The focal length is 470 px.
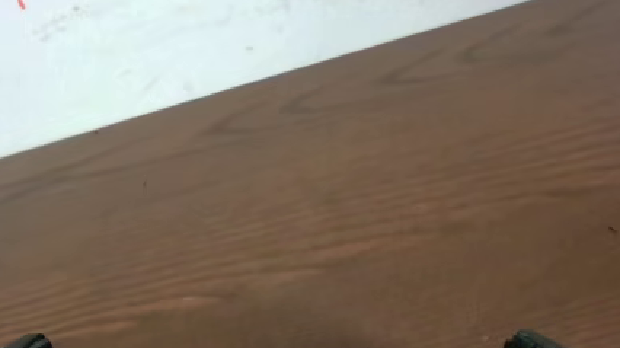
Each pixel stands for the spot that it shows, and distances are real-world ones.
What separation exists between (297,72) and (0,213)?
38.0 cm

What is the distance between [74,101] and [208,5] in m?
0.208

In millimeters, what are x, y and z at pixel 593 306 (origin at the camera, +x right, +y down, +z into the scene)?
(156, 74, 267)

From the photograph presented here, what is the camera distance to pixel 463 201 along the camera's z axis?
357 millimetres

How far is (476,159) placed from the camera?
39.4 cm

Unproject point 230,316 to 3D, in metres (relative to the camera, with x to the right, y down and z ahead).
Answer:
(-0.054, 0.096, 0.311)

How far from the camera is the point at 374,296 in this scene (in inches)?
11.90

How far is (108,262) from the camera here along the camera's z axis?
1.248 ft

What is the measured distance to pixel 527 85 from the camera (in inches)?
18.47

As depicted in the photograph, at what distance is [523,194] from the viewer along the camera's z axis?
0.350 metres

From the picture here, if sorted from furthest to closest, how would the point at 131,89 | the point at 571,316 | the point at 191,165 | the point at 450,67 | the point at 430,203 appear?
the point at 131,89
the point at 450,67
the point at 191,165
the point at 430,203
the point at 571,316

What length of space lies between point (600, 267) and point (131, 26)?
517mm

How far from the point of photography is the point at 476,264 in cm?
30.6

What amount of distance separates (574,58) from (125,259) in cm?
46.9

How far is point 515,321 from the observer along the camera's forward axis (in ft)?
0.882

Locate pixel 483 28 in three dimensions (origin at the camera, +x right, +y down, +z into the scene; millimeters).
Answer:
(211, -177, 596)

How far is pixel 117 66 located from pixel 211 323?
0.389 metres

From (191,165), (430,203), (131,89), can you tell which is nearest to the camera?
(430,203)

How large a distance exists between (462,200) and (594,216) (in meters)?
0.084

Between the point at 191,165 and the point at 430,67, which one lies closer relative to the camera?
the point at 191,165

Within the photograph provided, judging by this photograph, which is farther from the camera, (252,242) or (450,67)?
(450,67)

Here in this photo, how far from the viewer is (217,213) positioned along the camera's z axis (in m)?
0.406
